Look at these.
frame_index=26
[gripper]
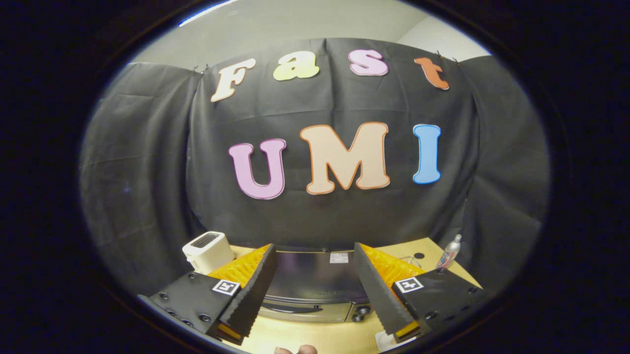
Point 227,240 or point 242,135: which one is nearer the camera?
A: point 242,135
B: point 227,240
A

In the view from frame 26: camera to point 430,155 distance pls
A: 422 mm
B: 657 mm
B

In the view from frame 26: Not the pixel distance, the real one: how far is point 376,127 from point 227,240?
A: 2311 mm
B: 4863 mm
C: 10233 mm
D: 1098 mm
D

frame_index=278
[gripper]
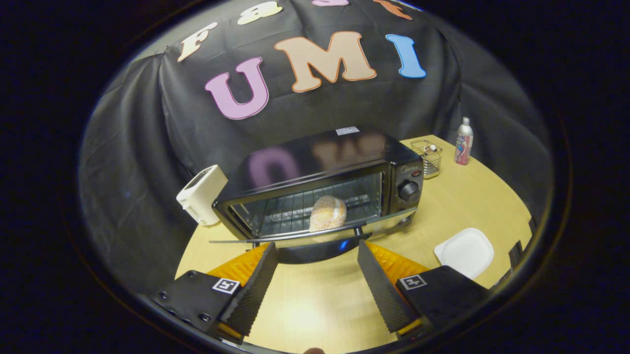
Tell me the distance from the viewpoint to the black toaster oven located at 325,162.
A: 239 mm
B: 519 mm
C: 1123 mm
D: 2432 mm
A

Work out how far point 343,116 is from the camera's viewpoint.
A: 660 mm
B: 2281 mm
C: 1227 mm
A

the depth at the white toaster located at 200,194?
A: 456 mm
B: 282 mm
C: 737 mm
A

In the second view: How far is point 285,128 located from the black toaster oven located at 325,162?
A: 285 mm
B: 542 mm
B

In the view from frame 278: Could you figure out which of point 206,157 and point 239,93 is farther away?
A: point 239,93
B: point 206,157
B

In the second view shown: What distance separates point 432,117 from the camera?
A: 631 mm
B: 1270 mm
A

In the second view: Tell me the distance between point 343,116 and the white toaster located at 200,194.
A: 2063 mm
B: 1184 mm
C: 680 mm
C

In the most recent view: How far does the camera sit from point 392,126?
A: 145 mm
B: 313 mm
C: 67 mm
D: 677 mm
D

